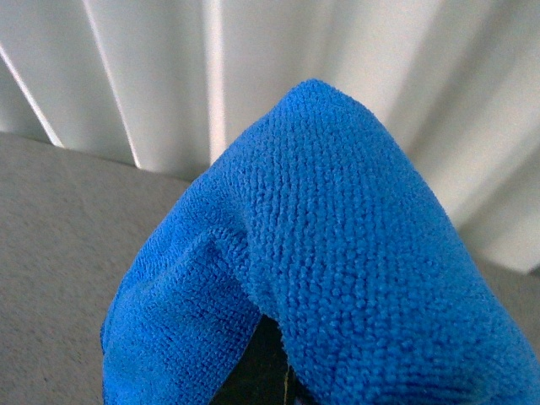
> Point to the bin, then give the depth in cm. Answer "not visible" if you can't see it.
not visible
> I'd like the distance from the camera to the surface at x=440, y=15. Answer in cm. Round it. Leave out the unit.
31
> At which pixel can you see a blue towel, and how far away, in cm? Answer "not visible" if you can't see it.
x=338, y=253, 6 centimetres
